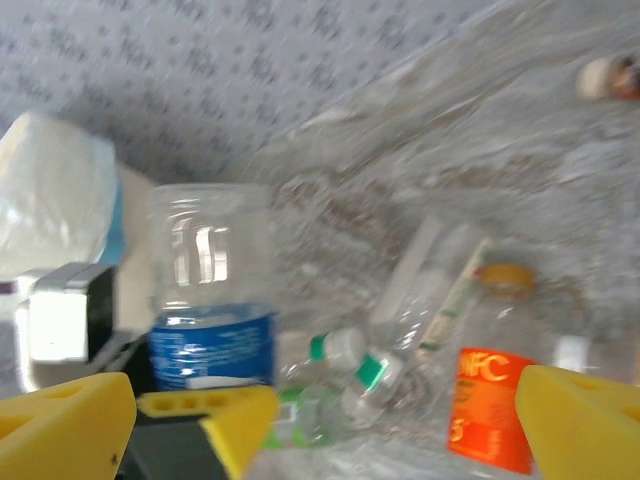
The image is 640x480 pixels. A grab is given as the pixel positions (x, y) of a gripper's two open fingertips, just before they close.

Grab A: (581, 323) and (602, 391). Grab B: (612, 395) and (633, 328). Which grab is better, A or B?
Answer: A

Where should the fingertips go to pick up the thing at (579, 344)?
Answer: [[547, 348], [616, 366]]

